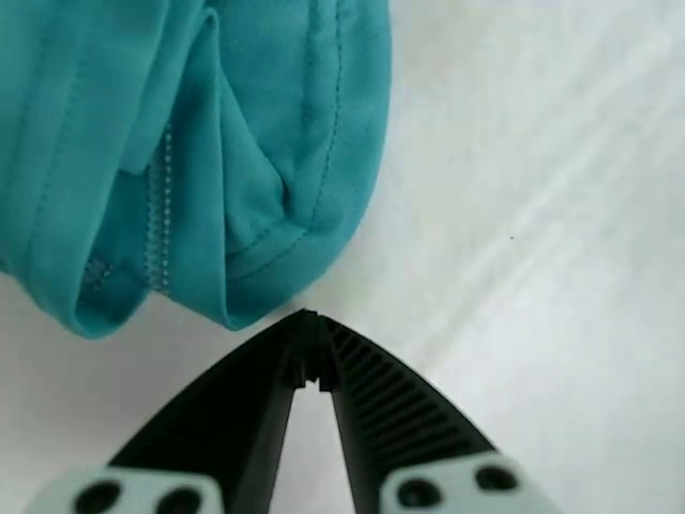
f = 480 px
Let me check the distance from the surface at (500, 443) to the teal shirt at pixel (194, 161). Tell me briefly. Roughly 4.2 in in a straight line.
depth from camera for the teal shirt at pixel (194, 161)
Tell me briefly. Estimated at 4.1 in.
Find the depth of the surface at (227, 59). Tell me briefly. About 4.1 in.
